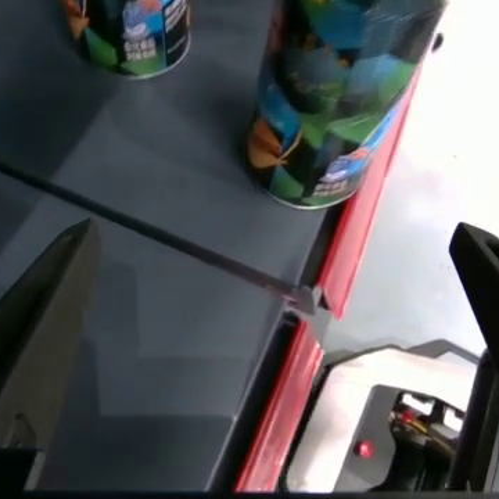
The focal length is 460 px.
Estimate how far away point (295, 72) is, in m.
0.174
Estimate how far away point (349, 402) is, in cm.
91.0
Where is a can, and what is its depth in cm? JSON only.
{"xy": [348, 46], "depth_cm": 15.5}
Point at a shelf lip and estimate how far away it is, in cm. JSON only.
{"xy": [348, 244], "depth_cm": 24.4}
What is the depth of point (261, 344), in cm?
20.8
